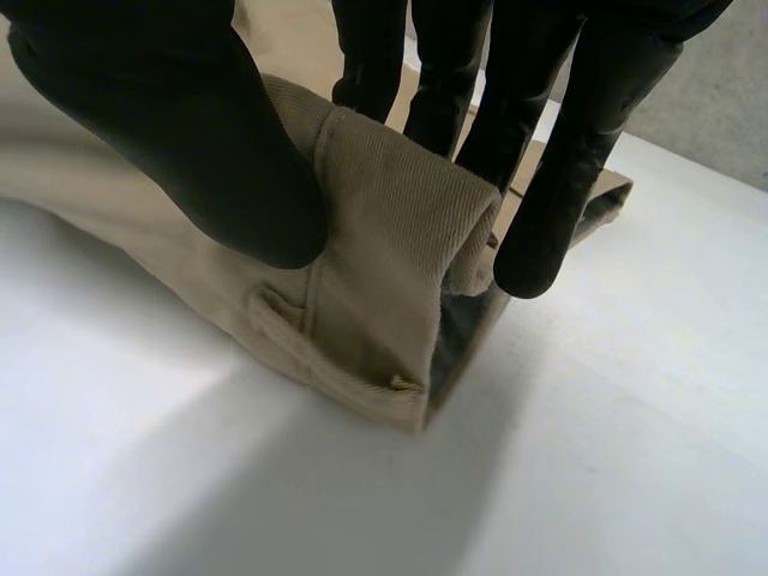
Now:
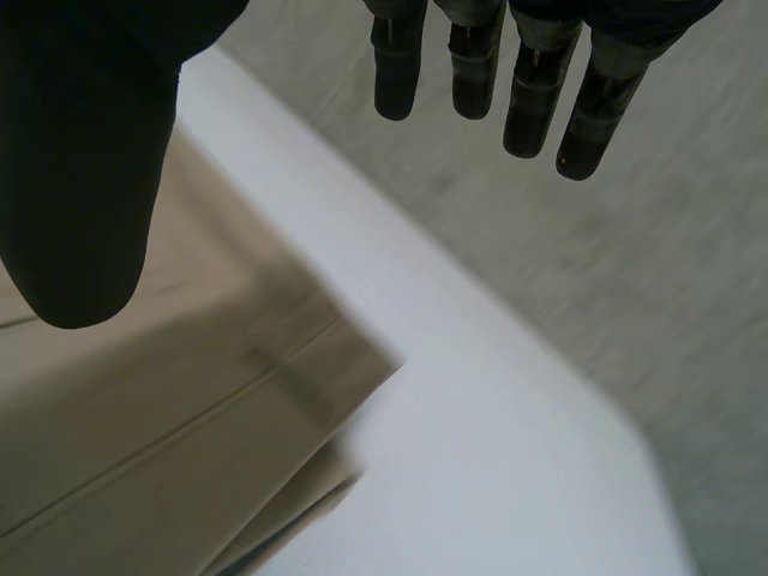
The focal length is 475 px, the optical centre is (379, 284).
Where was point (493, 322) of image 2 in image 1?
[749, 204]
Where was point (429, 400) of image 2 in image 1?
[723, 278]
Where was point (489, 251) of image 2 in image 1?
[718, 132]
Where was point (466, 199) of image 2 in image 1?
[676, 83]
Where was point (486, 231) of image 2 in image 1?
[710, 110]
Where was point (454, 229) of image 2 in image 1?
[668, 121]
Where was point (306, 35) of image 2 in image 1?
out of view
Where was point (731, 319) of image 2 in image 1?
out of view
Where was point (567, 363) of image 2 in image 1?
out of view
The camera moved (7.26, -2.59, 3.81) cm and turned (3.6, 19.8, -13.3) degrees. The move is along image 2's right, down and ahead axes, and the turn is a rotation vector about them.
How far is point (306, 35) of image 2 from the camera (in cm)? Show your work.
In image 1: out of view, so can't triangulate
Estimated depth ≈ 67.1 cm
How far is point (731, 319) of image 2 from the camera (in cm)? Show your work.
In image 1: out of view, so can't triangulate
Estimated depth ≈ 59.3 cm
